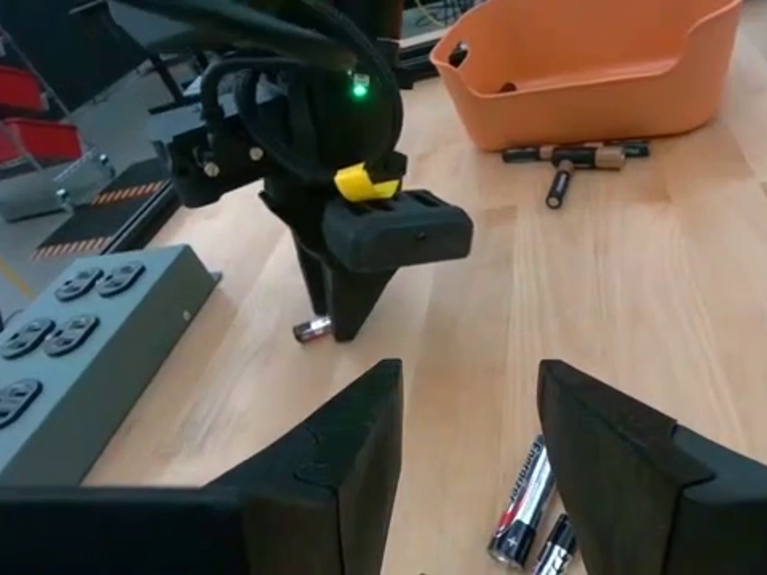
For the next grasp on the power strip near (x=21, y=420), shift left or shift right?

left

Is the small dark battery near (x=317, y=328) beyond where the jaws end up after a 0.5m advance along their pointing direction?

no

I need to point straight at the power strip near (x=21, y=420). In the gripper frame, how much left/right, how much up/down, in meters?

0.231m left and 0.102m down

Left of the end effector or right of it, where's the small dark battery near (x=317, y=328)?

left

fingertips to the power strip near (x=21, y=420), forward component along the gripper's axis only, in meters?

0.137m

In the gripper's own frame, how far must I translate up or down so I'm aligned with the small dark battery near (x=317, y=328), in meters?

0.072m down

